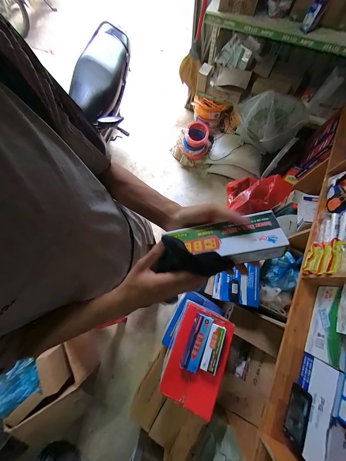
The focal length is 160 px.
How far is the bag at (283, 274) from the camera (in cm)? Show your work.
Edges: (260, 271), (299, 271)
Real size across the view: about 23.9 cm
Apparent size = 299 - 260 = 39 px
Depth = focal length * real size / apparent size = 160 * 23.9 / 39 = 98.1 cm
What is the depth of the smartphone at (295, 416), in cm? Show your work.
Edges: (303, 388), (292, 451)
Real size across the view: about 22.3 cm
Apparent size = sqrt((303 - 292)^2 + (451 - 388)^2) = 64 px
Depth = focal length * real size / apparent size = 160 * 22.3 / 64 = 55.8 cm
